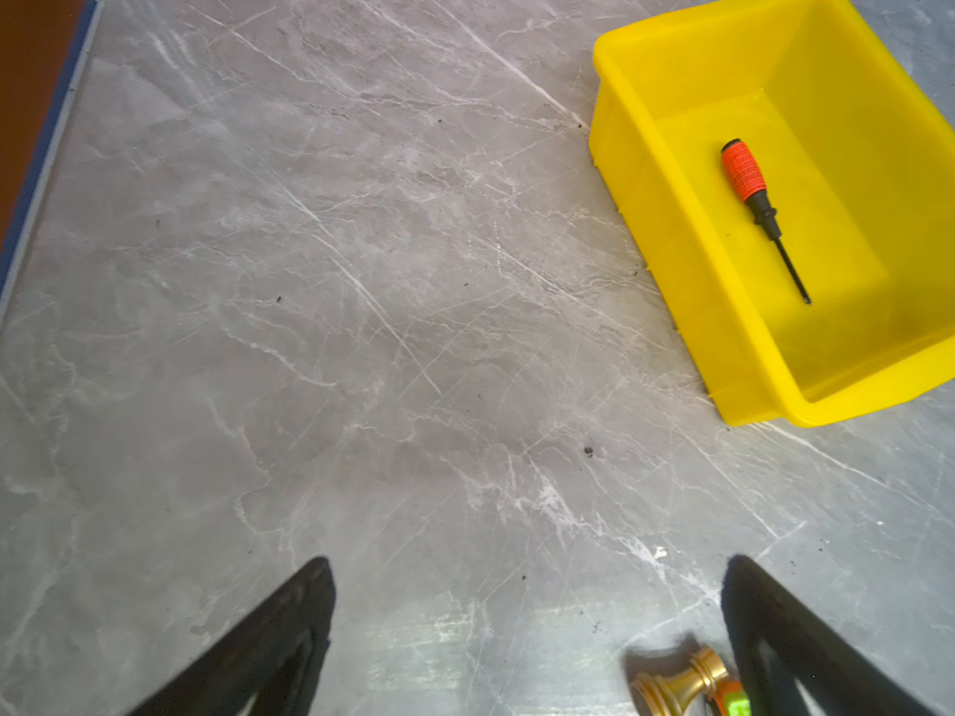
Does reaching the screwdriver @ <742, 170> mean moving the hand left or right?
Right

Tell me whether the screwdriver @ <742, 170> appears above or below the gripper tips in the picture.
Above

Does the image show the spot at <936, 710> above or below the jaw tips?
Below

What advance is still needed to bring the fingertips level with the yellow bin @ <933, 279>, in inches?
7.2 in

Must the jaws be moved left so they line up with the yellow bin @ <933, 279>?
Nope

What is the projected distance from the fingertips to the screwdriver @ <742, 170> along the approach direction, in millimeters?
249 mm

